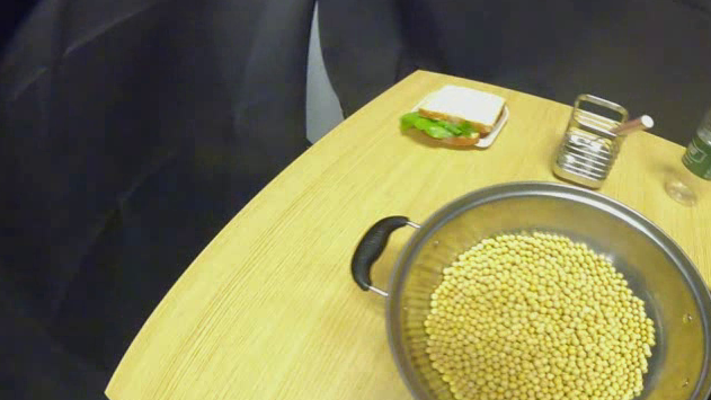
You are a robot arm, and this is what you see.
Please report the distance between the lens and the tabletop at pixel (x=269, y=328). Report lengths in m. 0.304
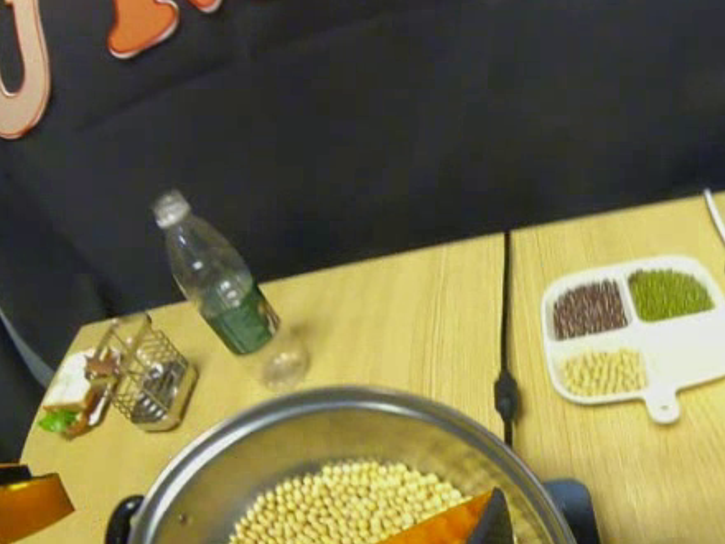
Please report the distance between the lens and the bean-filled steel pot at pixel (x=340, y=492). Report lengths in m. 0.278
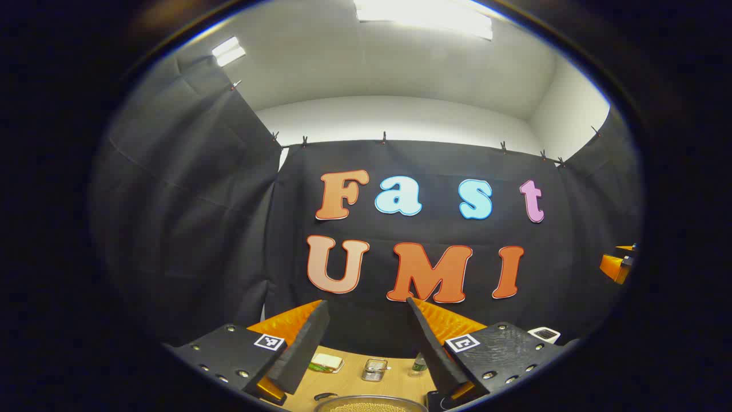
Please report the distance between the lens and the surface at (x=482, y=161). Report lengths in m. 0.842
